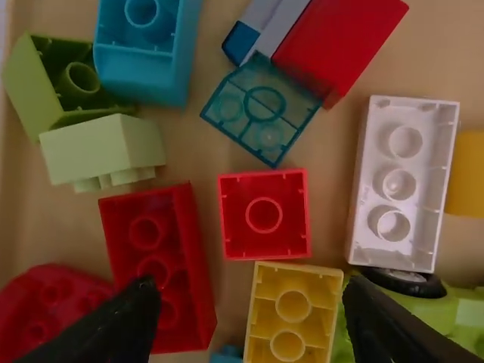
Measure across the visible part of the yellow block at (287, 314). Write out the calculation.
Physical size ≈ 3.2 cm
Edge pixels: (249, 310), (335, 321)
Apparent size = √((335 − 249)² + (321 − 310)²) = 87 px
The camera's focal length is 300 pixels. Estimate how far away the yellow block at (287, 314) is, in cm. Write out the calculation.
Distance = focal length × physical size ÷ apparent size = 300 × 3.2 ÷ 87 = 11.0 cm
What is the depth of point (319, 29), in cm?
9.8
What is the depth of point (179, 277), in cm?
11.6
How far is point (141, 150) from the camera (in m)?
0.112
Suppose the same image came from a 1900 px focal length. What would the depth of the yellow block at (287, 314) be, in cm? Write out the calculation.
Distance = focal length × physical size ÷ apparent size = 1900 × 3.2 ÷ 87 = 69.9 cm
